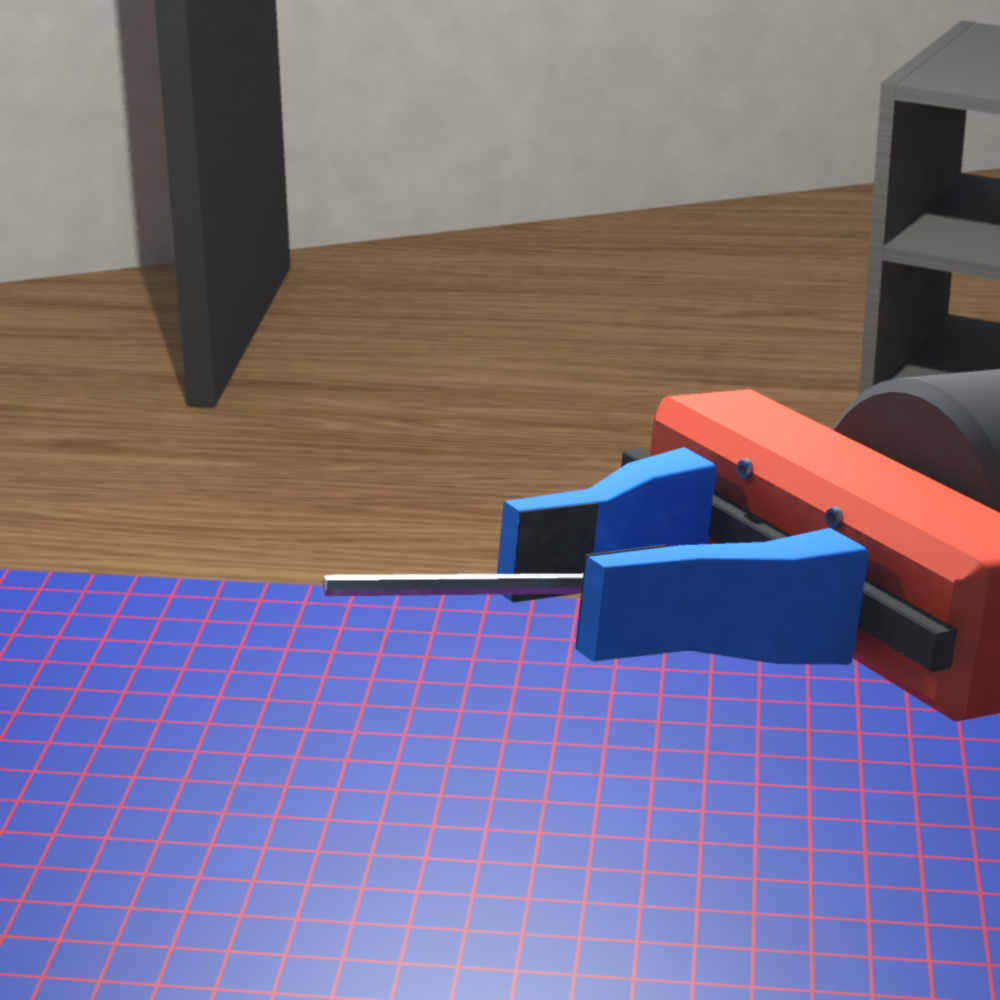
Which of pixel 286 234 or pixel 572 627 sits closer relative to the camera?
pixel 572 627

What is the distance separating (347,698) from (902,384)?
437 millimetres

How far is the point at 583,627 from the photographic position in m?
0.47

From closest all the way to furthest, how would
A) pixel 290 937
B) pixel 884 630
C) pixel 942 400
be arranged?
pixel 884 630 < pixel 942 400 < pixel 290 937

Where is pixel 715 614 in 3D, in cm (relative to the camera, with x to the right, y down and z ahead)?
(4.6, 2.5, 47.8)

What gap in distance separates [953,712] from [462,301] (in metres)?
2.75

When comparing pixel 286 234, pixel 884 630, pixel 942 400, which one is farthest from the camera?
pixel 286 234

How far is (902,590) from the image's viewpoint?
1.575 ft

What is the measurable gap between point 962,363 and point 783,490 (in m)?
1.49

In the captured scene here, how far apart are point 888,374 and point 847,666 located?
3.333 feet

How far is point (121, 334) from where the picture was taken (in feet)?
10.18

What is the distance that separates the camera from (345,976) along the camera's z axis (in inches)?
30.10

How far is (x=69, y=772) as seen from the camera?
876mm

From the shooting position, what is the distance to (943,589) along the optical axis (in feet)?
1.54

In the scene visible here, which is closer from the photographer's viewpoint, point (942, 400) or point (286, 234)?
point (942, 400)

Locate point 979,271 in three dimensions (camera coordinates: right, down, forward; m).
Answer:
(0.388, -0.185, 1.801)

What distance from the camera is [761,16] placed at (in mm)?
3449

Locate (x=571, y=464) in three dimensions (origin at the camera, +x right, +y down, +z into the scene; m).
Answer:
(0.088, -0.043, 2.729)

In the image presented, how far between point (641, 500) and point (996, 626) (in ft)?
0.29

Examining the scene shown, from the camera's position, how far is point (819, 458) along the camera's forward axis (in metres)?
0.52

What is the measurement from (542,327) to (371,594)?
2.65m

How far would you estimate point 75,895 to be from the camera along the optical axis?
2.644ft
